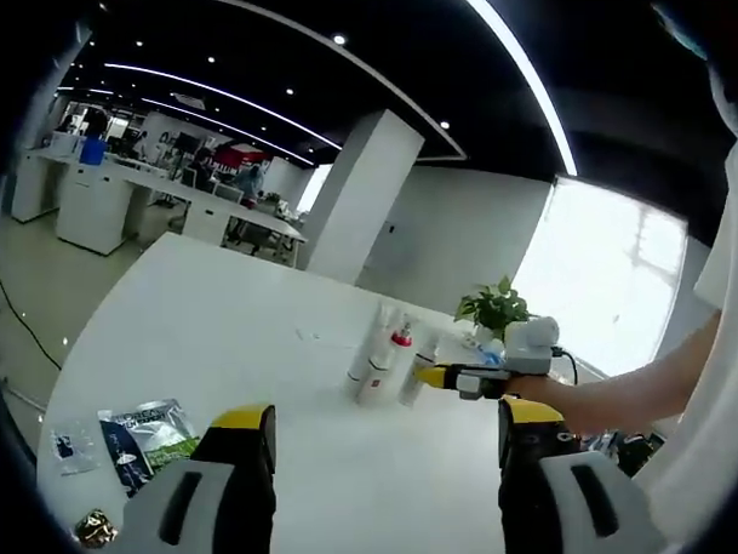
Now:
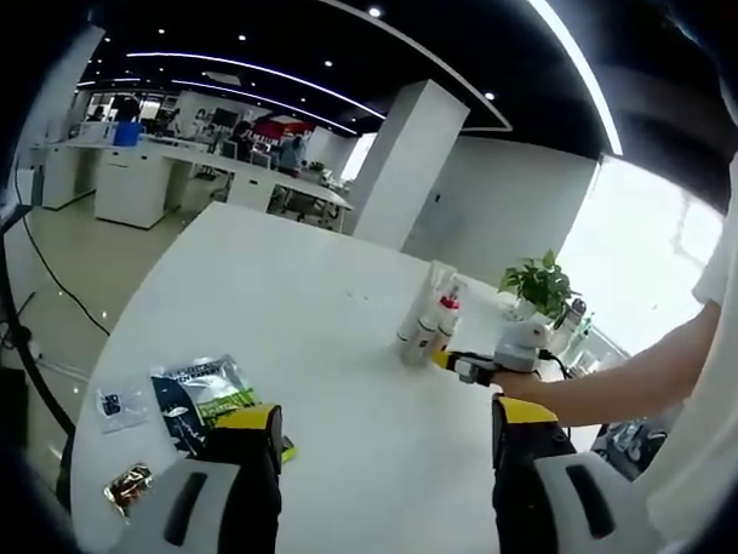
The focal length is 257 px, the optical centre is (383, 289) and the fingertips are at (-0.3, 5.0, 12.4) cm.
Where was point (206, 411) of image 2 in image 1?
[154, 459]
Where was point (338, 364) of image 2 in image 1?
[287, 408]
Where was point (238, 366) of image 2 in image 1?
[183, 412]
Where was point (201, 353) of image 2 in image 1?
[148, 398]
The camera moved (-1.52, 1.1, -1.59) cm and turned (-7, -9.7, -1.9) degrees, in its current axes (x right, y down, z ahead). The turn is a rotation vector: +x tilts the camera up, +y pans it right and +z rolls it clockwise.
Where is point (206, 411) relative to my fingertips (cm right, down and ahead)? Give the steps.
Match in image 1: (154, 459)
Lens distortion: too large to triangulate
Estimated depth ≈ 19.4 cm
Right of the camera ≈ -18.1 cm
Down from the camera ≈ 12.5 cm
From the fingertips = (right, down, depth) - fingertips = (-18.1, 12.5, 19.4) - (-0.3, 5.0, 12.4) = (-17.8, 7.5, 7.0) cm
Would the fingertips close on that exact spot? no
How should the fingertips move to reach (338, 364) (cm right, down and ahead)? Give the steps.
Match in image 1: (287, 408)
Lens distortion: too large to triangulate
Estimated depth ≈ 37.1 cm
Right of the camera ≈ -6.8 cm
Down from the camera ≈ 11.2 cm
From the fingertips = (right, down, depth) - fingertips = (-6.8, 11.2, 37.1) - (-0.3, 5.0, 12.4) = (-6.5, 6.2, 24.7) cm
Would the fingertips close on that exact spot? no
